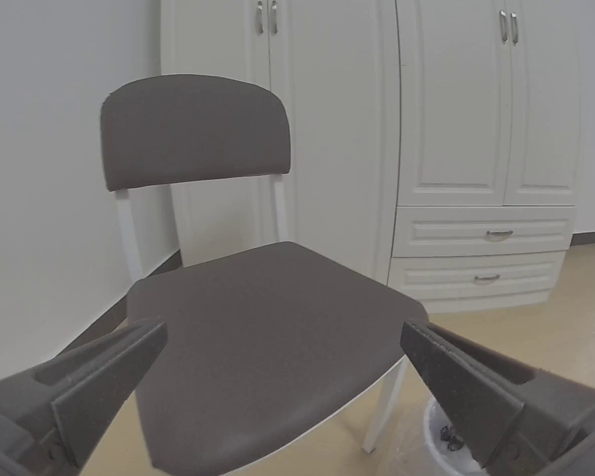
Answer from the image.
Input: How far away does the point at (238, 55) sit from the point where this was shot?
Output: Maybe 67.1 cm.
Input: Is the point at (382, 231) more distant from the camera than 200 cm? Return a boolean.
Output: false
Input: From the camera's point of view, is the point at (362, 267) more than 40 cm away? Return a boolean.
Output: true
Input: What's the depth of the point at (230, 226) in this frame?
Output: The camera is 90.3 cm from the point at (230, 226).
